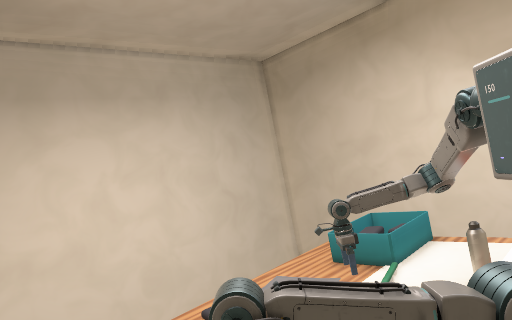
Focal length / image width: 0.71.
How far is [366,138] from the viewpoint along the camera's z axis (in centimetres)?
357.3

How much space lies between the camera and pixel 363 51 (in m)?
3.476

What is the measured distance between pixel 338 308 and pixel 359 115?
3.337m

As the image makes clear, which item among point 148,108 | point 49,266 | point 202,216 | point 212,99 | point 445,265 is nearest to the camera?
point 445,265

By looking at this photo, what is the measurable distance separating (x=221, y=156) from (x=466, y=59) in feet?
7.712

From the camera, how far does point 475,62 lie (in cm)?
283.2

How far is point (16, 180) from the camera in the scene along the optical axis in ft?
8.347

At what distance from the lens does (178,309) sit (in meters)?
3.243

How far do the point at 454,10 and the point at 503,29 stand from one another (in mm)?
394

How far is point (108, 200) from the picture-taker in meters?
2.956

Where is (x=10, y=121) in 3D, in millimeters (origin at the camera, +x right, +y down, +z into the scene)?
(-1729, -271, 2568)

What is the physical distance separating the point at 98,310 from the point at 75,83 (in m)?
1.780

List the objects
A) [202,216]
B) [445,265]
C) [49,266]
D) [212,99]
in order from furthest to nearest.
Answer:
[212,99]
[202,216]
[49,266]
[445,265]

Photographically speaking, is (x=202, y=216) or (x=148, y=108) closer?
(x=148, y=108)

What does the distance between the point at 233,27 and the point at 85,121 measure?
4.821 ft

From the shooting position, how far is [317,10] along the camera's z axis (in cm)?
317.0

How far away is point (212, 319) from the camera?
0.444m

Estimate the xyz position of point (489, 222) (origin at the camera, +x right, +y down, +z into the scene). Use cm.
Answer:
(186.2, 49.8, 290.8)

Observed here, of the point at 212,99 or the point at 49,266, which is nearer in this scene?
the point at 49,266

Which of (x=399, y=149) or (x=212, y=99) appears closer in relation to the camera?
(x=399, y=149)

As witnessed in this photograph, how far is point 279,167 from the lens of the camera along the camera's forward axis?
14.410ft

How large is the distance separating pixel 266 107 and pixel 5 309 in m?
3.111

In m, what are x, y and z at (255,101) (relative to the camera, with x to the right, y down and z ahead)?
(-0.006, -0.684, 4.267)
